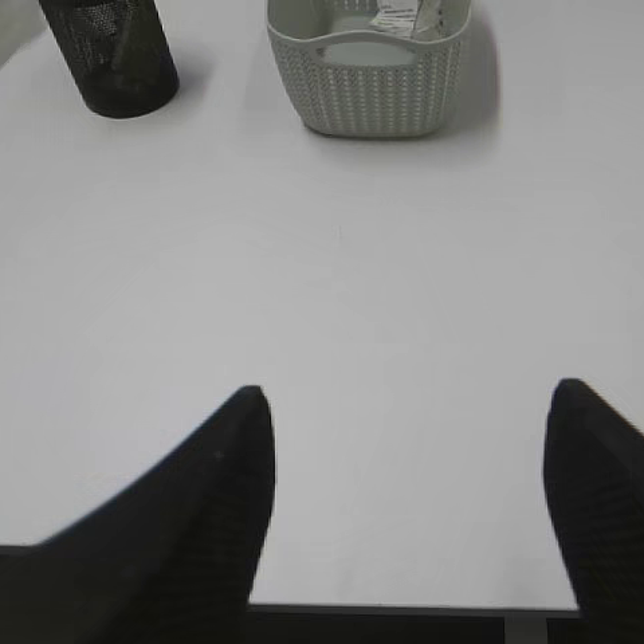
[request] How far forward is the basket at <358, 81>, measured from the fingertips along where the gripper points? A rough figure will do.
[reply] 38 centimetres
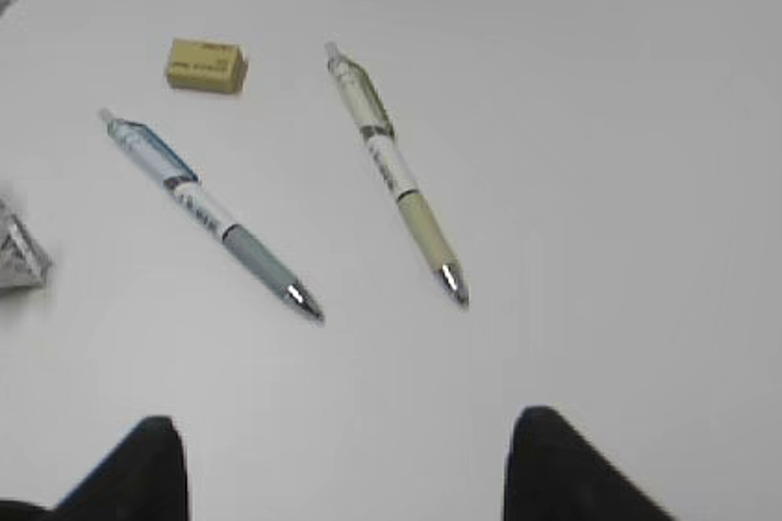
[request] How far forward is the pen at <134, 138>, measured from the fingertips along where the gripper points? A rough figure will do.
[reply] 30 centimetres
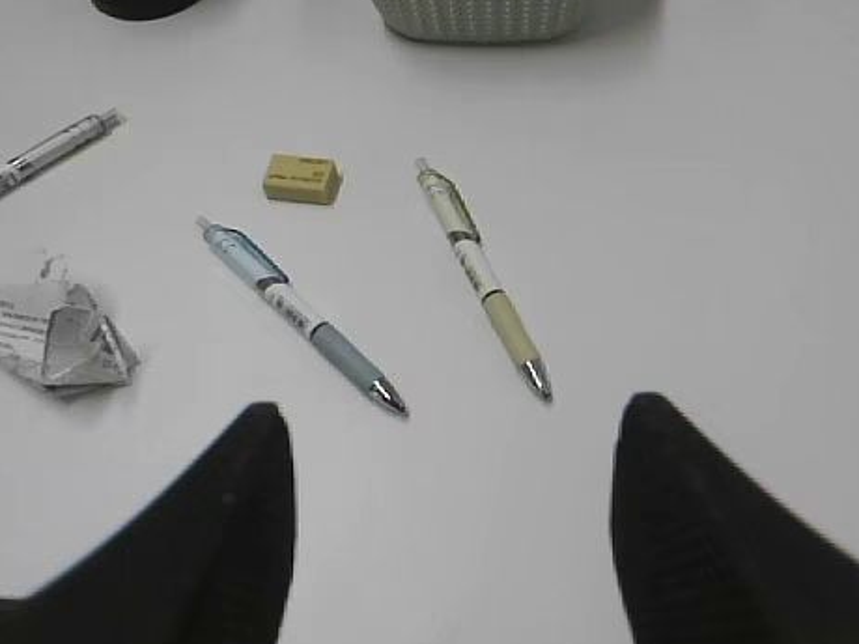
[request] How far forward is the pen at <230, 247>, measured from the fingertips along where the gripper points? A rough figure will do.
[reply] 29 centimetres
